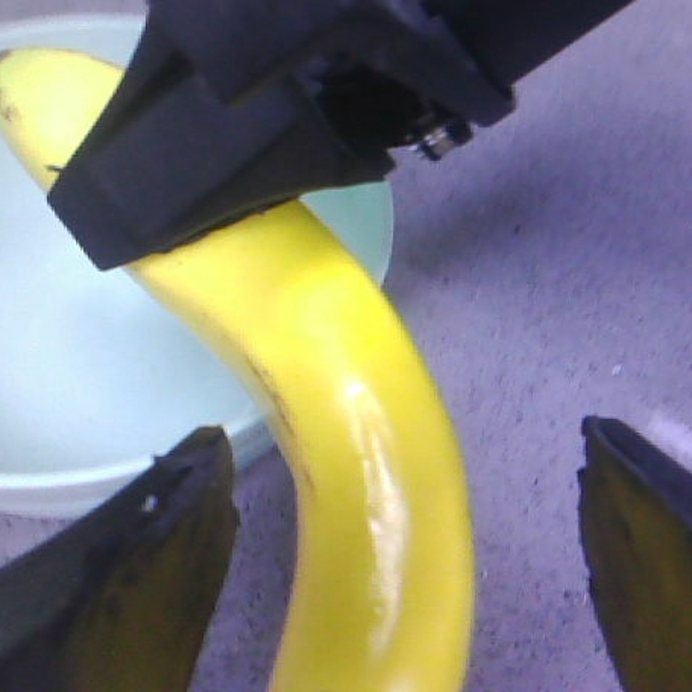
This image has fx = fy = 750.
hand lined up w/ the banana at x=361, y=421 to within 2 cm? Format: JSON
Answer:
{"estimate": true}
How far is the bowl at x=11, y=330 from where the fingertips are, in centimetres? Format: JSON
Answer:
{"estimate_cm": 23.6}
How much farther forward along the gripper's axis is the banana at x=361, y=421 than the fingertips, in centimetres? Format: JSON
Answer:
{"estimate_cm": 3.4}
